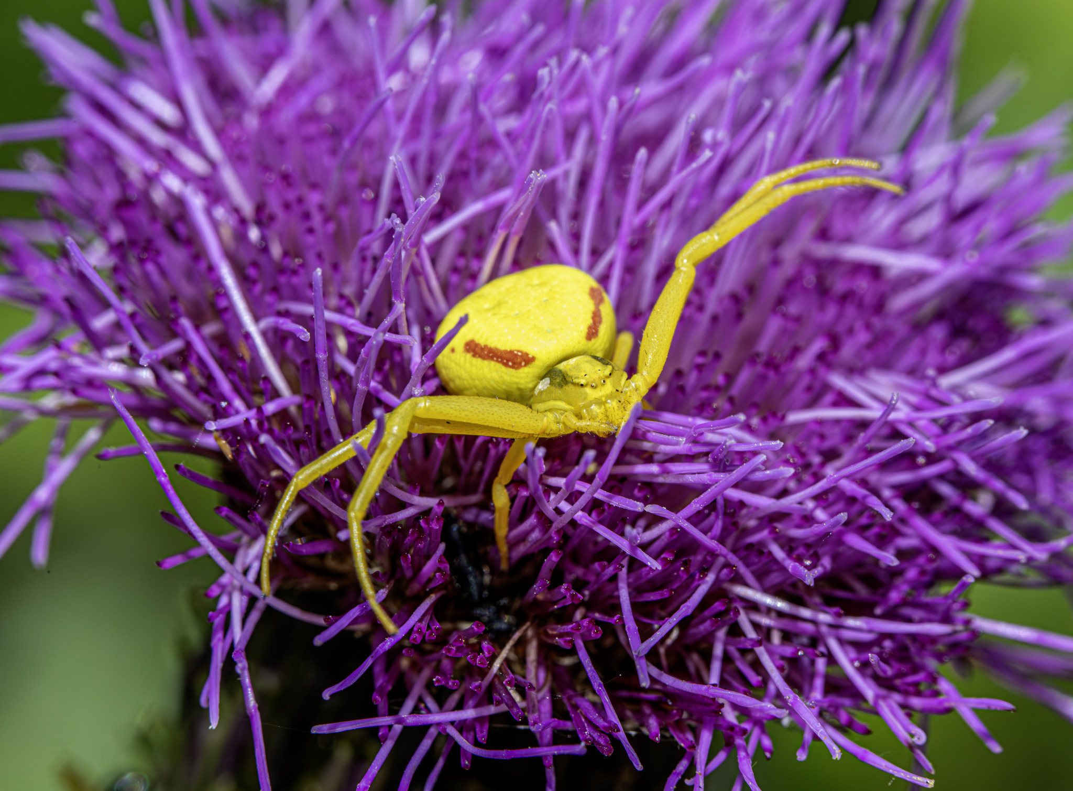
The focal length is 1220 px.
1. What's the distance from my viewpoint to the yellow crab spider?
40 millimetres
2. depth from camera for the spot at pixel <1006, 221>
57 millimetres
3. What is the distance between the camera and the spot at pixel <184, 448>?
46 millimetres
